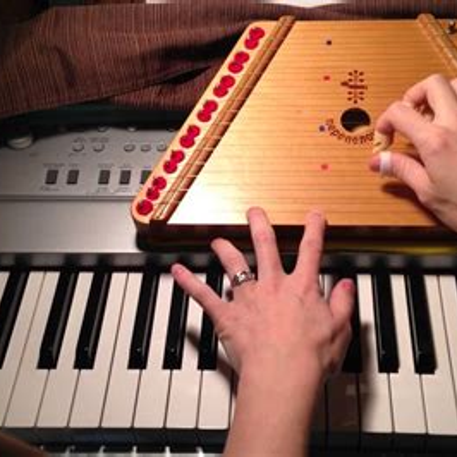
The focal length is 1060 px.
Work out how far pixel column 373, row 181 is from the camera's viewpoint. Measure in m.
0.887 m
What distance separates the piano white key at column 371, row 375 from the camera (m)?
0.854 m
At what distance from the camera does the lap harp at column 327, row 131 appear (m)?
0.915 m
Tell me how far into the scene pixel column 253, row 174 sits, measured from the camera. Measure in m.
0.896 m
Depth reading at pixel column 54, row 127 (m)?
0.978 m
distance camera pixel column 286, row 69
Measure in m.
0.948 m
